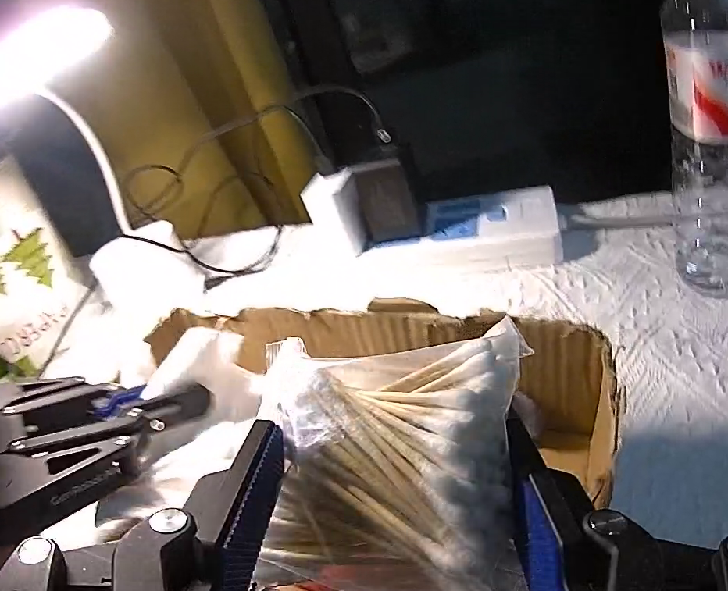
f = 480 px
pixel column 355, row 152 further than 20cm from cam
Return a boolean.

True

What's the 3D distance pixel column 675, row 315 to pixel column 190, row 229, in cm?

52.9cm.

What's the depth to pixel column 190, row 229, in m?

0.573m.

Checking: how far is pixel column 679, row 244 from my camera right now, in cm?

25.8cm.

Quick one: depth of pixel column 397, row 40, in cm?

65.4cm.

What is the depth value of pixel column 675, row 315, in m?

0.246m.

